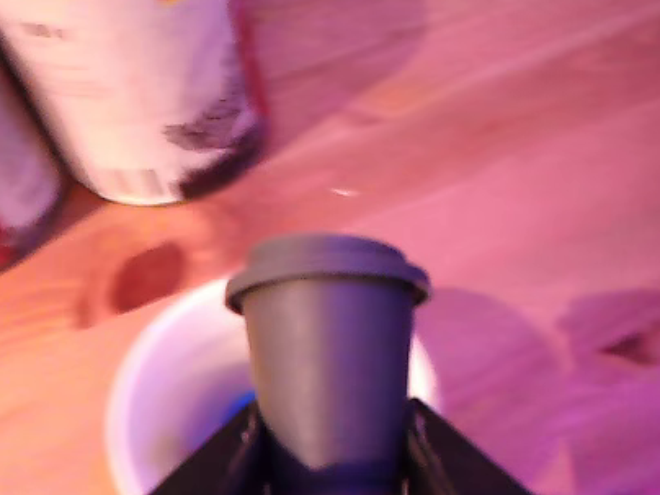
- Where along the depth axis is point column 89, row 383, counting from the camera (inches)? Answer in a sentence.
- From the look of it, point column 89, row 383 is 11.0 inches from the camera.
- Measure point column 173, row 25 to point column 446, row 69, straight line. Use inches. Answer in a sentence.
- As the crow flies, point column 173, row 25 to point column 446, row 69 is 6.2 inches.
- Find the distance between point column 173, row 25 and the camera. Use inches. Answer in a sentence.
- From the lens, point column 173, row 25 is about 10.0 inches away.
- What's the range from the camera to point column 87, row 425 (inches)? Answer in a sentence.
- Relative to the camera, point column 87, row 425 sits at a depth of 10.7 inches.
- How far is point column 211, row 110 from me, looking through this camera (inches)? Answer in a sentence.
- From where the picture was taken, point column 211, row 110 is about 11.5 inches away.
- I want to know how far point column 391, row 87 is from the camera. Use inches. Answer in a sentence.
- The distance from the camera to point column 391, row 87 comes out to 14.2 inches.
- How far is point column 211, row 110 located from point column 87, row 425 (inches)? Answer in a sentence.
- The distance of point column 211, row 110 from point column 87, row 425 is about 5.1 inches.
